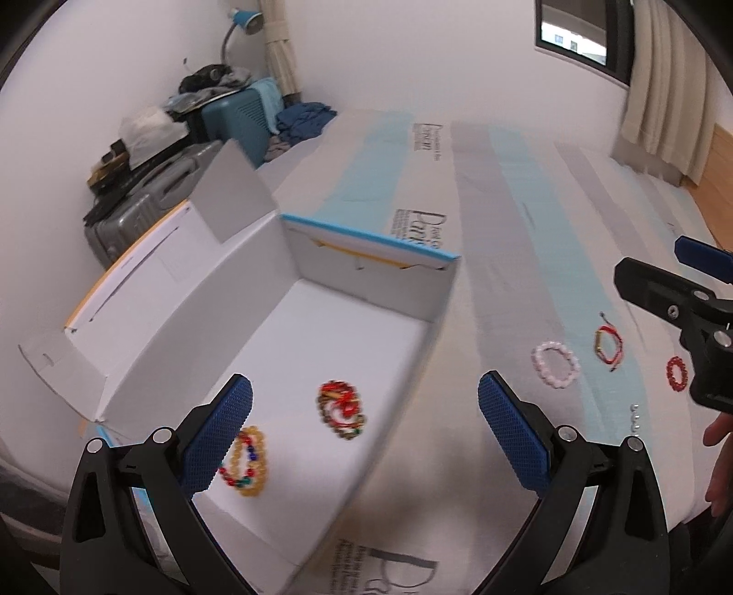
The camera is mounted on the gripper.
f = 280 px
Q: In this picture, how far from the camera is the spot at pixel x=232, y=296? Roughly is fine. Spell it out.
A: thirty-one centimetres
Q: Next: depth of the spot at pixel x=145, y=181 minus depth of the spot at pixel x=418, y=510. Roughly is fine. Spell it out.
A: thirty centimetres
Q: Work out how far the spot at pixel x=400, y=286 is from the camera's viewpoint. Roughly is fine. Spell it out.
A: thirty-three centimetres
